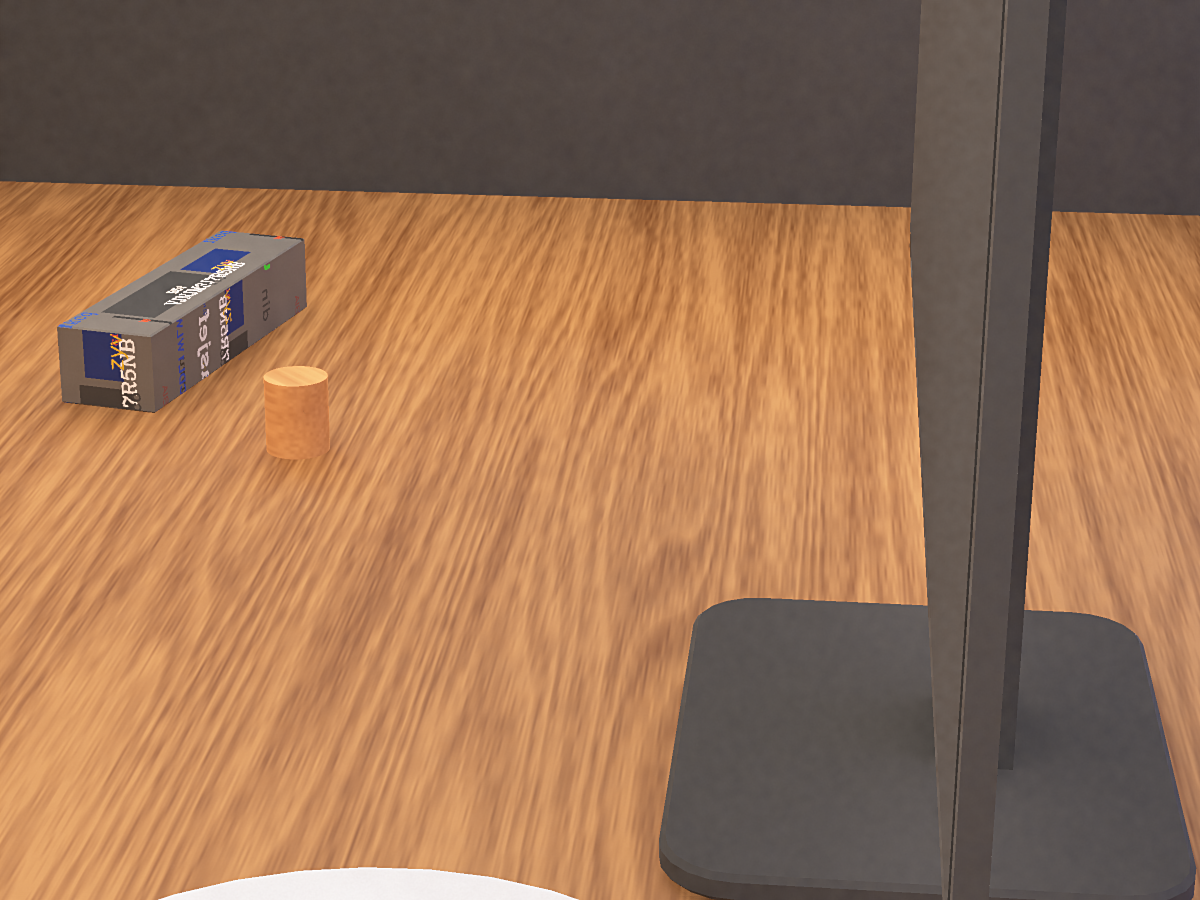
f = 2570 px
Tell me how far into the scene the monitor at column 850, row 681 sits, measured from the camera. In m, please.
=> 0.931
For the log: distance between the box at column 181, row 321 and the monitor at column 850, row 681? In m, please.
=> 0.453
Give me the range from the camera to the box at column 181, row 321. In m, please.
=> 1.244
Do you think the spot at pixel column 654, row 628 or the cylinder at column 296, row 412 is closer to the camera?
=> spot at pixel column 654, row 628
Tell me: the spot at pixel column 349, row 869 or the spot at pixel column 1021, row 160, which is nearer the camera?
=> spot at pixel column 1021, row 160
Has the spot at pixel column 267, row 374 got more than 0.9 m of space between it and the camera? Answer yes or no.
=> yes
